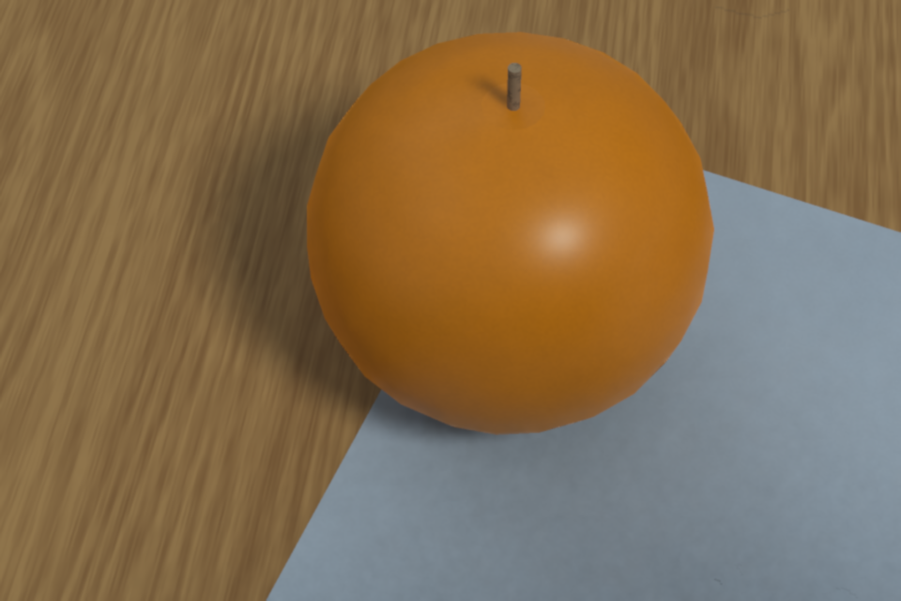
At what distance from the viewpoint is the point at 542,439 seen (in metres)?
0.36

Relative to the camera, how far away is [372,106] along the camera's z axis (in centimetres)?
32.7

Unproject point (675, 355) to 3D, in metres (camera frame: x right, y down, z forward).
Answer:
(0.050, 0.012, 0.374)

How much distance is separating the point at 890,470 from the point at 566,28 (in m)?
0.15

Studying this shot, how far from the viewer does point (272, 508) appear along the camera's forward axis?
1.156 feet

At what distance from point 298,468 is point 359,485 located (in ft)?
0.05

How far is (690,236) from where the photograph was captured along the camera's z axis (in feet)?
1.06

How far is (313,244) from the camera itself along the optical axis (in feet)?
1.10

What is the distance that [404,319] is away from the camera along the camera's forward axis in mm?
315

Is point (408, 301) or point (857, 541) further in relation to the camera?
point (857, 541)

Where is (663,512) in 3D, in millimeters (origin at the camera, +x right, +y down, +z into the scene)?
(44, 44, 351)

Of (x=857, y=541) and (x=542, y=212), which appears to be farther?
(x=857, y=541)

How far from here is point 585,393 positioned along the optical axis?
0.32 meters

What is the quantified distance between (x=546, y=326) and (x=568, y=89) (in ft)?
0.15

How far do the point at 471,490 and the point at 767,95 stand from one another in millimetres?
135

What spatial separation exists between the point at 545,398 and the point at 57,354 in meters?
0.12

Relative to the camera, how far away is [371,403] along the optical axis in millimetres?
368

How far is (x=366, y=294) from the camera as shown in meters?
0.32

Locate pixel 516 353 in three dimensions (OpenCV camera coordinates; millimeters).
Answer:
(12, 10, 312)

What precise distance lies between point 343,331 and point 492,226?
0.04 m

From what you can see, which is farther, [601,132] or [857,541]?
[857,541]
